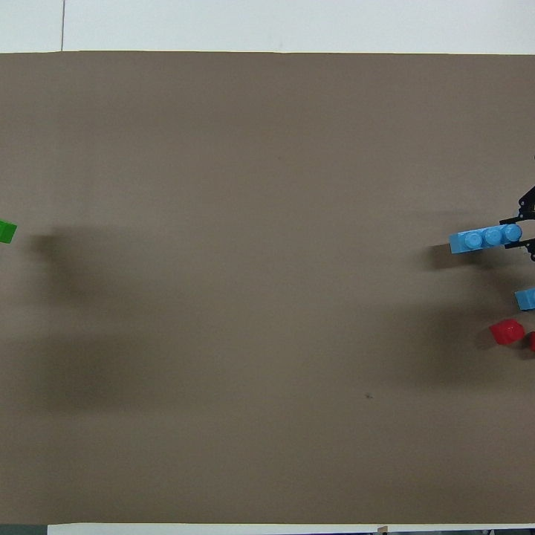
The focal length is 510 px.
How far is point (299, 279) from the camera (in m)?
0.85
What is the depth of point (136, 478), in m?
0.81
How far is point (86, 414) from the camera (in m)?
0.83
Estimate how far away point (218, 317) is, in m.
0.85
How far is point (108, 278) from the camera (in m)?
0.85
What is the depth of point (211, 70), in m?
0.89
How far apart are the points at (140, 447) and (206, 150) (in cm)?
50.6
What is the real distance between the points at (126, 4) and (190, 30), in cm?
12.7
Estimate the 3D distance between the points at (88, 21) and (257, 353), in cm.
65.8
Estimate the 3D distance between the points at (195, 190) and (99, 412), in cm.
40.2
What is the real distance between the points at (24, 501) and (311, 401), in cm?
48.4
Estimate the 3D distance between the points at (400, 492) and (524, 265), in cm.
42.6
